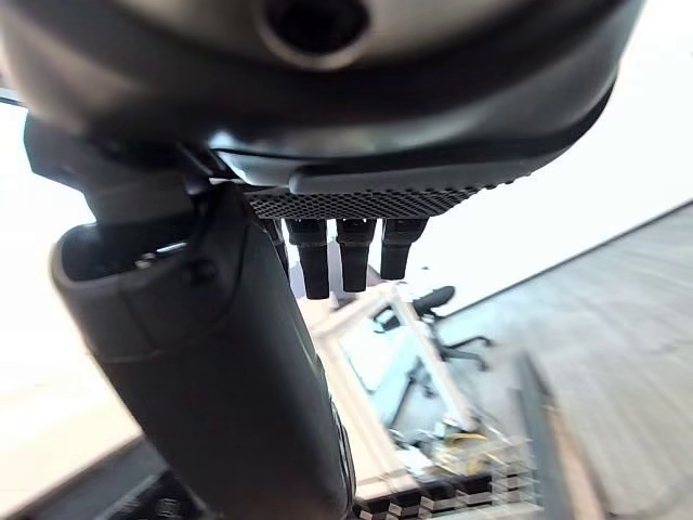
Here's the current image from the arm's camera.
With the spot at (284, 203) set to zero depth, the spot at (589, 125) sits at -1.2 in.
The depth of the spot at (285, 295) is 2.7 in.
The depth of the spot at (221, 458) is 2.4 in.
